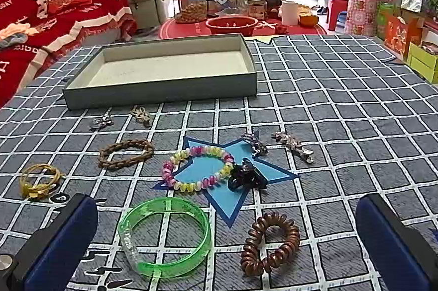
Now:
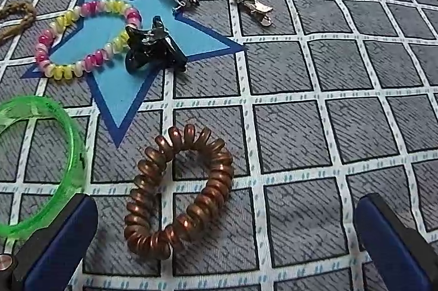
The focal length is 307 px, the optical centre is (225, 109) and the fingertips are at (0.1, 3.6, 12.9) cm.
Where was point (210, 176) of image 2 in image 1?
[287, 238]
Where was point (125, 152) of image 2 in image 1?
[235, 230]
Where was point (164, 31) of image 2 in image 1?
[252, 166]
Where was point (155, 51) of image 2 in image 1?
[246, 178]
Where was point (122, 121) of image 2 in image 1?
[231, 215]
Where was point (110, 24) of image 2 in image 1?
[211, 161]
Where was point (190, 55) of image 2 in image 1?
[268, 181]
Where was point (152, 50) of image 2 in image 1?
[245, 177]
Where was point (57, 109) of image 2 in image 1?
[191, 208]
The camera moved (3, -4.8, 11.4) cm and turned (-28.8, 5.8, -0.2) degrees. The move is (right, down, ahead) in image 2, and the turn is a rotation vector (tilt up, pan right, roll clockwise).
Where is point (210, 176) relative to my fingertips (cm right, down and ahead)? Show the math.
In image 1: (287, 238)
Lens distortion: too large to triangulate
Depth ~ 12.6 cm
Right of the camera = (x - centre x) * depth / focal length = (210 - 225) * 12.6 / 307 = -0.6 cm
Down from the camera = (y - centre y) * depth / focal length = (176 - 109) * 12.6 / 307 = 2.7 cm
Offset = (right, down, depth) - fingertips = (-0.6, 2.7, 12.6) - (0.1, 3.6, 12.9) = (-0.7, -0.9, -0.3) cm
Between the fingers? yes
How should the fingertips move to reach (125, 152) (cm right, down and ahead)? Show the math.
In image 1: (235, 230)
Lens distortion: too large to triangulate
Depth ~ 14.0 cm
Right of the camera = (x - centre x) * depth / focal length = (125 - 225) * 14.0 / 307 = -4.6 cm
Down from the camera = (y - centre y) * depth / focal length = (152 - 109) * 14.0 / 307 = 2.0 cm
Offset = (right, down, depth) - fingertips = (-4.6, 2.0, 14.0) - (0.1, 3.6, 12.9) = (-4.7, -1.6, 1.1) cm
Between the fingers? maybe
